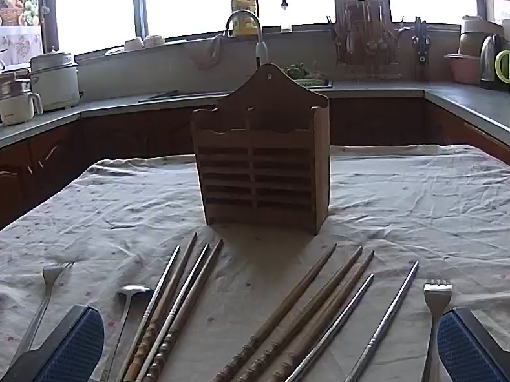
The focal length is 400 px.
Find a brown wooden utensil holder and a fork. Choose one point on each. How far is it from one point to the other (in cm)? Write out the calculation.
Brown wooden utensil holder: pixel (263, 153), depth ≈ 43.0 cm
Fork: pixel (43, 311), depth ≈ 31.1 cm
Gap across the image ≈ 25.0 cm
Depth gap = 43.0 - 31.1 = 11.9 cm
Total distance = √(gap across the image² + depth gap²) = √(25.0² + 11.9²) = 27.7 cm
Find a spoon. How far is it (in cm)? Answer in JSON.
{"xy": [113, 363], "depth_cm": 25.3}
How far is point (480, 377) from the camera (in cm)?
7.7
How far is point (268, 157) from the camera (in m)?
0.428
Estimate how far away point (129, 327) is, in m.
0.294
